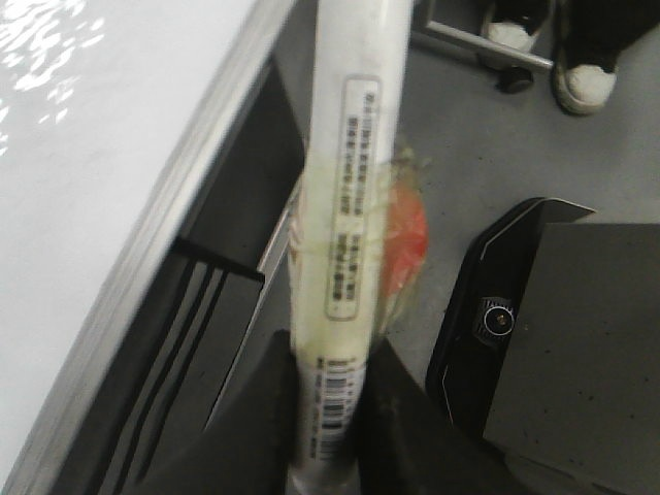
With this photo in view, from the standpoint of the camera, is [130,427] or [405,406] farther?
[130,427]

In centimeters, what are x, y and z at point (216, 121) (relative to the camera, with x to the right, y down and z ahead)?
(-5.8, -5.3, 25.6)

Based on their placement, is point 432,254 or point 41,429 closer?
point 41,429

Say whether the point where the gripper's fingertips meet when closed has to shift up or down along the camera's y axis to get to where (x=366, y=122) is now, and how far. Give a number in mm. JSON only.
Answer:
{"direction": "up", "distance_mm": 50}

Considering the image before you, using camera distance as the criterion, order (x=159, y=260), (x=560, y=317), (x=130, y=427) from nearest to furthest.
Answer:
(x=159, y=260) → (x=130, y=427) → (x=560, y=317)

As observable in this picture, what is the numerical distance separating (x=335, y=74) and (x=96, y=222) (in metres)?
0.186

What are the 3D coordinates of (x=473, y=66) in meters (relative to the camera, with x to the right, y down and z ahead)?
(0.313, -0.351, 1.120)

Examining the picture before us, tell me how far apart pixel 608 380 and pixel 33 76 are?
60.9 centimetres

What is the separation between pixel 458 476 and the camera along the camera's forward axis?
6.5cm

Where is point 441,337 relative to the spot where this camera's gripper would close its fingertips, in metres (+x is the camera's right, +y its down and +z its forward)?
(0.215, 0.181, 0.868)

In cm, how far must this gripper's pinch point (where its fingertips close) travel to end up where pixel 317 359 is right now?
2.3

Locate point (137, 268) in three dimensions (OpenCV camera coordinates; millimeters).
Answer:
(-92, 20, 244)

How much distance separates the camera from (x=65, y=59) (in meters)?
0.213

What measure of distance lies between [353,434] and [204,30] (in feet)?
0.687

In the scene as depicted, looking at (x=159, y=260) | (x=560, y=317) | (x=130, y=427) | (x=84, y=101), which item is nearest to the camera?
(x=84, y=101)

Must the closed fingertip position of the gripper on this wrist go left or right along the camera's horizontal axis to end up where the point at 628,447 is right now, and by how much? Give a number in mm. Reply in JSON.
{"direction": "right", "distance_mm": 297}

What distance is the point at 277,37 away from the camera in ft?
0.910

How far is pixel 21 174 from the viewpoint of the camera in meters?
0.210

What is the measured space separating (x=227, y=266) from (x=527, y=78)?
0.859 metres

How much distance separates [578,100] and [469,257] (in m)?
0.399

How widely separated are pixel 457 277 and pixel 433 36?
50.8 cm

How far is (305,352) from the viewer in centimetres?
9.6

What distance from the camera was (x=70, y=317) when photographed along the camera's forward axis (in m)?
0.231

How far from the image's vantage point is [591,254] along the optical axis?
0.690 meters

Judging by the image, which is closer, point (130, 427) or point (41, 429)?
point (41, 429)

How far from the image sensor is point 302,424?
0.100 metres

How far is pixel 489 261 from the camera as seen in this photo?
3.095ft
